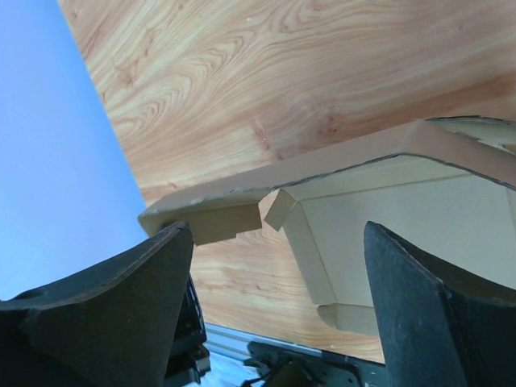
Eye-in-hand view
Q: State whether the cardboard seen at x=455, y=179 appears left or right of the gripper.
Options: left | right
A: right
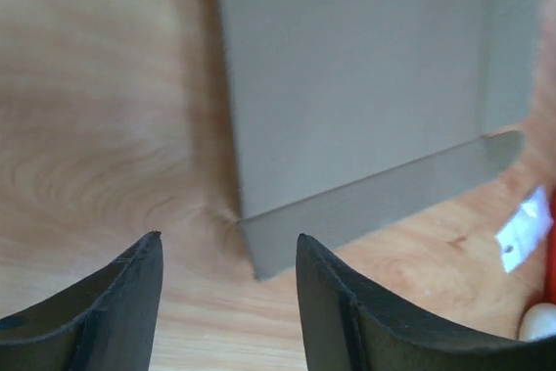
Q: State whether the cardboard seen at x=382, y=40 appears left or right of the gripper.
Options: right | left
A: right
